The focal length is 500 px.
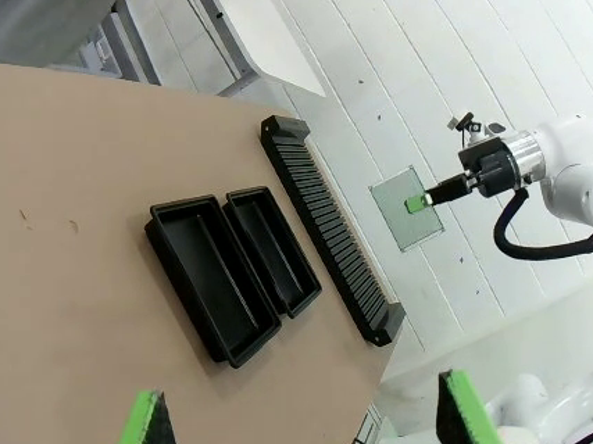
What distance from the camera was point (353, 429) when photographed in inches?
27.75

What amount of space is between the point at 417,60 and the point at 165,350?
5.745ft

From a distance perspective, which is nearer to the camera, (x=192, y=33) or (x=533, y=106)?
(x=533, y=106)

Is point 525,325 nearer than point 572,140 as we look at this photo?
No

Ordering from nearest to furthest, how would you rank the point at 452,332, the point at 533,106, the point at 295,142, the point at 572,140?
the point at 572,140, the point at 295,142, the point at 533,106, the point at 452,332

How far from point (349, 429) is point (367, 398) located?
0.107 meters

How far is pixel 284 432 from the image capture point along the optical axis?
55.8cm

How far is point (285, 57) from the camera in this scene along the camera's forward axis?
1.436m

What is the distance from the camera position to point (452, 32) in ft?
6.048

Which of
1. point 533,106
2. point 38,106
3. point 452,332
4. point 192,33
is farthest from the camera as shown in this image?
point 192,33

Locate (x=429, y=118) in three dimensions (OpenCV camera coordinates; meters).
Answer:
(0.526, -0.414, 1.923)

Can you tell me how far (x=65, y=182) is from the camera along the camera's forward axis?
45.0 cm

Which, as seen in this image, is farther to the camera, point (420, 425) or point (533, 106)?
point (420, 425)

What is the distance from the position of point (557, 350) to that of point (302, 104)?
58.55 inches

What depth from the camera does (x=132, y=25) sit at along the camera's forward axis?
235.9 centimetres

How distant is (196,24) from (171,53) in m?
0.195

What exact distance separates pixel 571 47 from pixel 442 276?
106.8cm

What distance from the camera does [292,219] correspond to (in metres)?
0.883

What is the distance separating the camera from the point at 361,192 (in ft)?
6.794

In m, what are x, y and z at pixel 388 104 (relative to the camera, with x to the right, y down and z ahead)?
(0.369, -0.478, 1.982)

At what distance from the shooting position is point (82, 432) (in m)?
0.336

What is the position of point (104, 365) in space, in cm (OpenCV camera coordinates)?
(-16.2, 11.9, 39.0)

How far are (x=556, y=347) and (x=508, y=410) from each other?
1.084 meters
